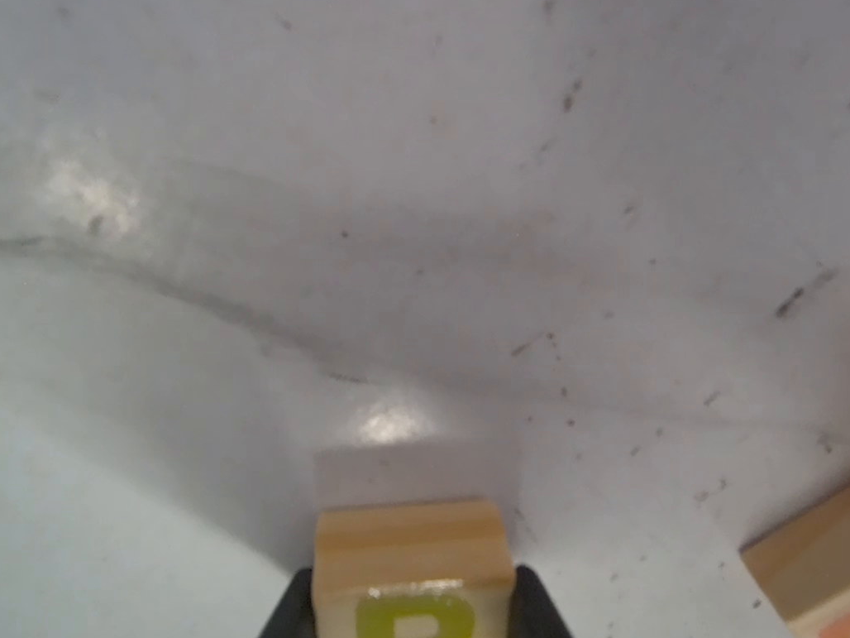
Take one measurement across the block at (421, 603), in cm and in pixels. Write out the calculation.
Physical span ≈ 3.0 cm
Opposite edges: (314, 612), (510, 597)
Span in the image = √((510 − 314)² + (612 − 597)²) = 197 px
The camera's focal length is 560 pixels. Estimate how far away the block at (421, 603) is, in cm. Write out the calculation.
Depth = focal length × physical span / span in the image = 560 × 3.0 / 197 = 8.5 cm
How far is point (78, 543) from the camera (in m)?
0.089
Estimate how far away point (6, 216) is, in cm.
6.7
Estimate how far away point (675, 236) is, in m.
0.078
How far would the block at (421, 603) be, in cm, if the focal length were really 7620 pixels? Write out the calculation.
Depth = focal length × physical span / span in the image = 7620 × 3.0 / 197 = 116.0 cm
